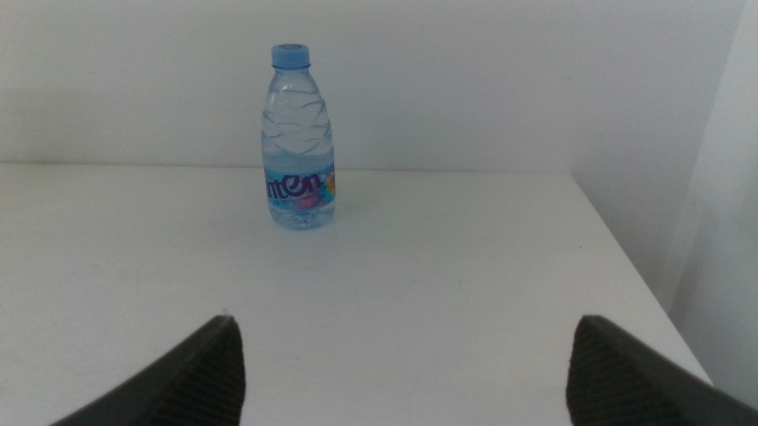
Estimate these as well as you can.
Operator: What movement along the gripper's own three axes takes its tips to the blue cap? A rough figure will do. Spell it out.
Robot: eight centimetres left, four centimetres up and thirty-eight centimetres forward
Operator: How far are the tips of the gripper jaws from the bottle? A rough figure will do. Spell it out.
Robot: thirty-eight centimetres
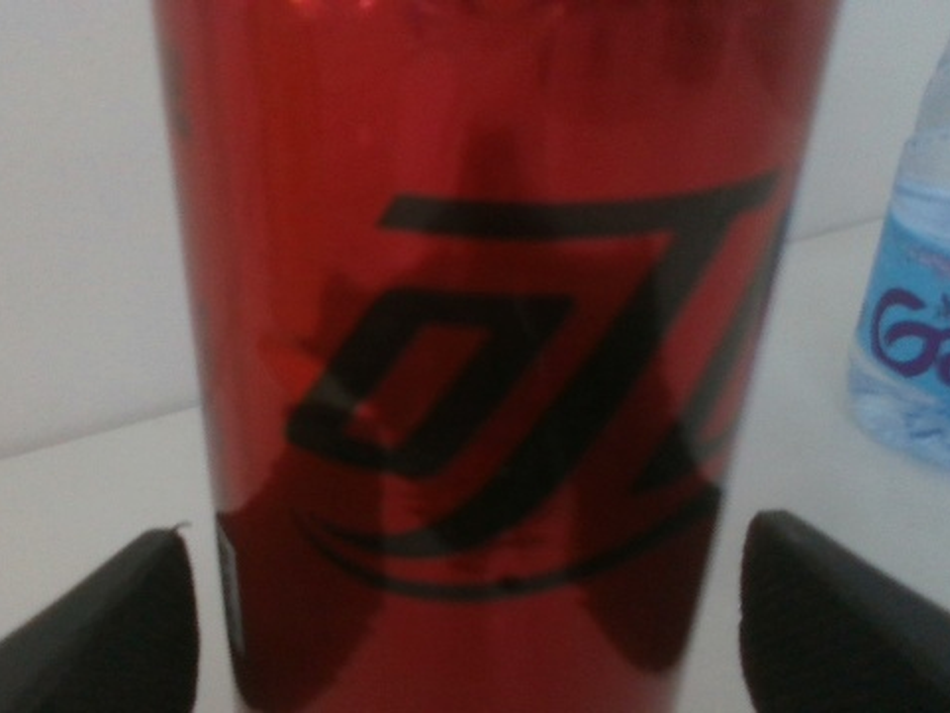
Operator: What movement along the gripper's own three axes takes its tips to the red can? A rough figure will do. Spell it out.
Robot: zero centimetres right, five centimetres up and three centimetres forward
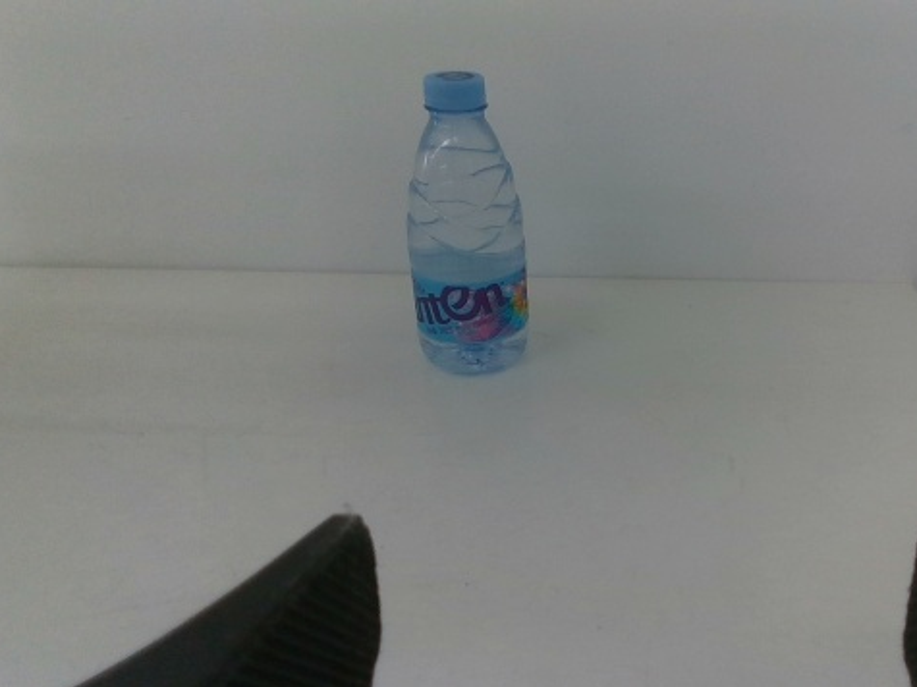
Operator: What movement along the gripper's own three axes takes its tips to the blue cap? A rough figure will do. Spell it out.
Robot: eight centimetres left, four centimetres up and thirty-eight centimetres forward
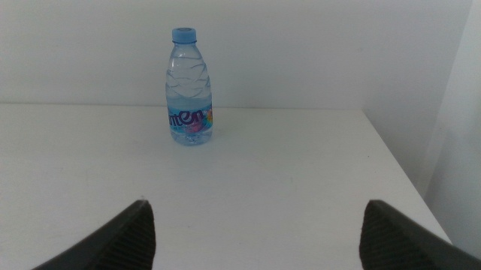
Operator: What movement along the gripper's own three axes takes its tips to the blue cap? A rough figure will do. Spell it out.
Robot: eight centimetres left, four centimetres up and thirty-eight centimetres forward
